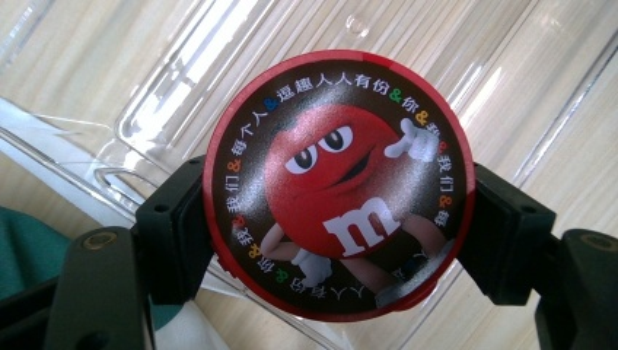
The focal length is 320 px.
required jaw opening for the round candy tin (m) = 0.06
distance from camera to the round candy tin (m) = 0.07
